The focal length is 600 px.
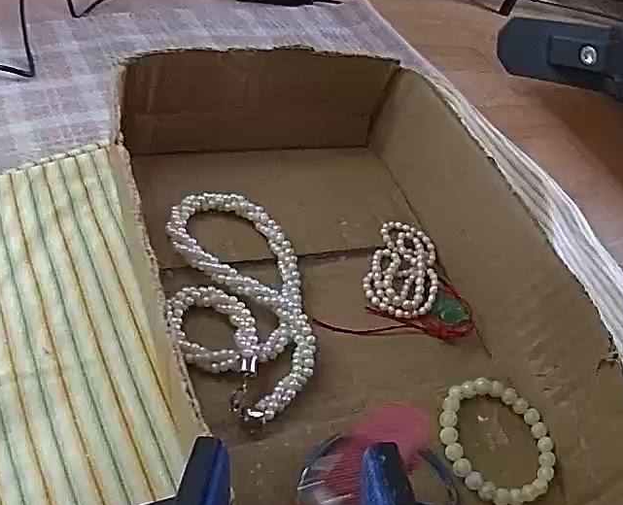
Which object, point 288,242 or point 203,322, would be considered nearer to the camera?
point 203,322

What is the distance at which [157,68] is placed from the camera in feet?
0.888

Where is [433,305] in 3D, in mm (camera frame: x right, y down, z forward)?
(60, 25, 289)

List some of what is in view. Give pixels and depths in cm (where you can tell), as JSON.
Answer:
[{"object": "cardboard box", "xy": [532, 238], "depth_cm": 26.8}, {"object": "pale cream bead bracelet", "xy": [500, 441]}]

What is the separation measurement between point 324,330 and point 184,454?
3.40 inches

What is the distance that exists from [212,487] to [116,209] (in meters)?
0.208

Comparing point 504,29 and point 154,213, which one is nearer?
point 504,29

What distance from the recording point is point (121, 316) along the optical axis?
24.2 cm

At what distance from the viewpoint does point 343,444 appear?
8.60 inches

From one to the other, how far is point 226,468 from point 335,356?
153 mm

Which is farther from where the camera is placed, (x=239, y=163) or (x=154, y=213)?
(x=239, y=163)

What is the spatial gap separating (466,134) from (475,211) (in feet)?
0.132

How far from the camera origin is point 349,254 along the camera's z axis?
0.977 ft

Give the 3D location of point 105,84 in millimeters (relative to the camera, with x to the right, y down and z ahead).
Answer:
(-126, -105, 346)

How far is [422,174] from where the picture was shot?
0.326 m

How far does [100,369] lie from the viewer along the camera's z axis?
0.222 meters

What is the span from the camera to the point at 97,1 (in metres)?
0.410

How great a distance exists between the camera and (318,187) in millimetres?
322
